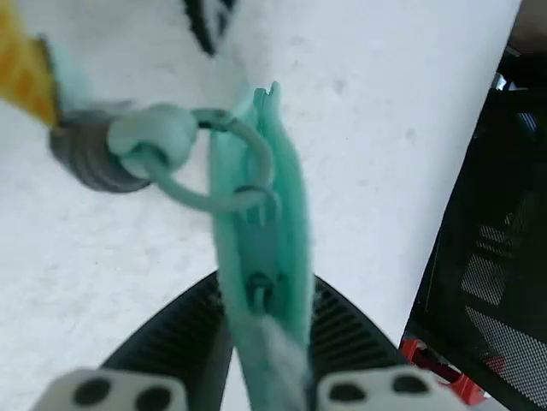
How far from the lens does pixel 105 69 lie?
0.211 m

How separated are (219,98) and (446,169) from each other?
305 millimetres

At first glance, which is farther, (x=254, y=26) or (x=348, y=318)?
(x=254, y=26)

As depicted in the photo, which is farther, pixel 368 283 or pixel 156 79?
pixel 368 283

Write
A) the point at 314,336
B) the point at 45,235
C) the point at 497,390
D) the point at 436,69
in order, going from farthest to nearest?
the point at 497,390, the point at 436,69, the point at 45,235, the point at 314,336

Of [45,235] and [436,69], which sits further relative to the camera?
[436,69]

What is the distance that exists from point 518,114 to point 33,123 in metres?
0.611

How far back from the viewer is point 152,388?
7.1cm

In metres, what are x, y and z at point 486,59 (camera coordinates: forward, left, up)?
(0.429, -0.228, 0.162)

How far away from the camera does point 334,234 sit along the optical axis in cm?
36.7

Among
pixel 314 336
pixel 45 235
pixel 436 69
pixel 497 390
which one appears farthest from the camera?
pixel 497 390

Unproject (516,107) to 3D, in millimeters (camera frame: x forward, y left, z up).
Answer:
(582, -354, 148)

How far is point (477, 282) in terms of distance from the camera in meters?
0.564

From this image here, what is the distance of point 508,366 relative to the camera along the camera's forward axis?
50.0 cm

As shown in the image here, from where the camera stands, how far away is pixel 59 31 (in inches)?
7.63

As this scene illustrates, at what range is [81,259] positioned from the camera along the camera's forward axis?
23.4 centimetres

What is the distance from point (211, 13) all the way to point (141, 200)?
0.394ft

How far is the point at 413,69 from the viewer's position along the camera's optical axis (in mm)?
363

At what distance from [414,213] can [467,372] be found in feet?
0.933

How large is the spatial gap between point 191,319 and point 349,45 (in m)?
0.273

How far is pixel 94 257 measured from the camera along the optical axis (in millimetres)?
238

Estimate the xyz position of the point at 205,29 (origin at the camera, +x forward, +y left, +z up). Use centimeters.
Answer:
(22.9, 4.5, 10.4)

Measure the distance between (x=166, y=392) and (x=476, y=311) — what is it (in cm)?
59.0
